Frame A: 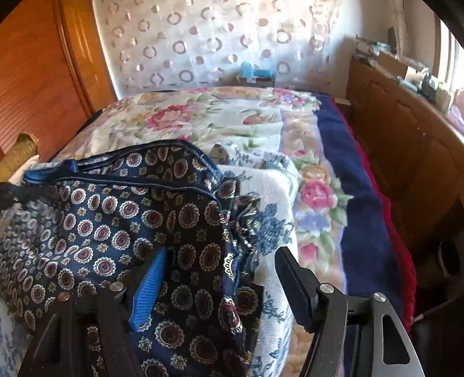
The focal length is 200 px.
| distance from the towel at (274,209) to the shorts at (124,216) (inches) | 4.6 |
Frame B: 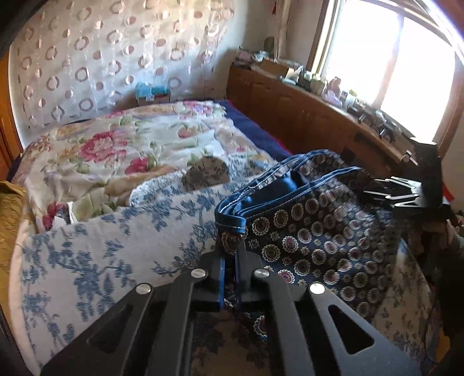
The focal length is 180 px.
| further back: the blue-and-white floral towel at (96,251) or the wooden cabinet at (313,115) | wooden cabinet |
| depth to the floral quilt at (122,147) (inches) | 25.6 |
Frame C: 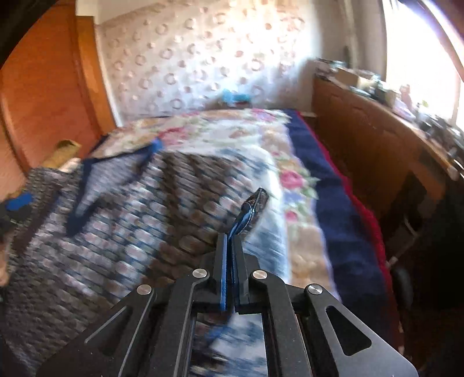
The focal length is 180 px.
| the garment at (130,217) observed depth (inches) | 7.8 |
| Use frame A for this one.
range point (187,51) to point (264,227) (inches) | 72.9 |
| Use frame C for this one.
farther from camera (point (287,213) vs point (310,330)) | point (287,213) |
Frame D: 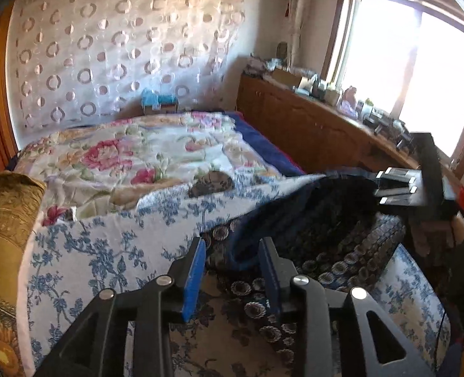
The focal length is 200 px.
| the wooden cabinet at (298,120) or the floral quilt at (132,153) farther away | wooden cabinet |
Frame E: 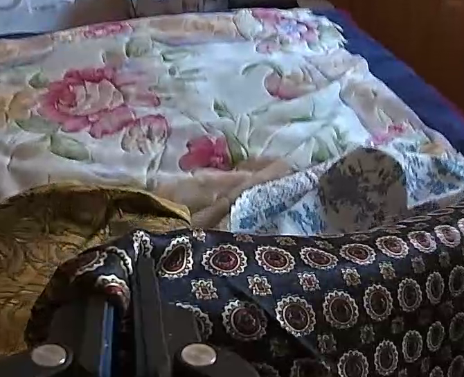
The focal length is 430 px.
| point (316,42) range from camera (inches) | 44.7 |
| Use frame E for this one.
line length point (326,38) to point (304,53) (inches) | 5.2 |
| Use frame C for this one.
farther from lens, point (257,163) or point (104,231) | point (257,163) |
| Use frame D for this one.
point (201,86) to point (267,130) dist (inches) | 30.0 |
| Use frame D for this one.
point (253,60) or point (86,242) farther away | point (253,60) |
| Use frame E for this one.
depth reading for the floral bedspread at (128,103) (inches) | 33.2 |
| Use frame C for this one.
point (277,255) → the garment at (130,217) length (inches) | 6.9 |
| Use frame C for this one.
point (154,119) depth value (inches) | 49.3 |
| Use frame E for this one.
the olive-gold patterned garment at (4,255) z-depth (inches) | 6.8 |
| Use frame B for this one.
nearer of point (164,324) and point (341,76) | point (164,324) |
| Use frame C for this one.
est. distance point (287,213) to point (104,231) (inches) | 18.8 |
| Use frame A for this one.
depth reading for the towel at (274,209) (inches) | 5.9 |
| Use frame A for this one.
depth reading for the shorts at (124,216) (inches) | 5.2 |
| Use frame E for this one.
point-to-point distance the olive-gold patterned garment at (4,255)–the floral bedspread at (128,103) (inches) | 27.9 |
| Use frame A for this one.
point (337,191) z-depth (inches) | 19.4 |
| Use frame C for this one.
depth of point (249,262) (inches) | 3.5 |
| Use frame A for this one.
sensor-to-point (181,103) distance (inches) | 38.7 |
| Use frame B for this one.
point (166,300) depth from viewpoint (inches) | 2.4 |
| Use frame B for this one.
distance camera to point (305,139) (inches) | 48.4 |
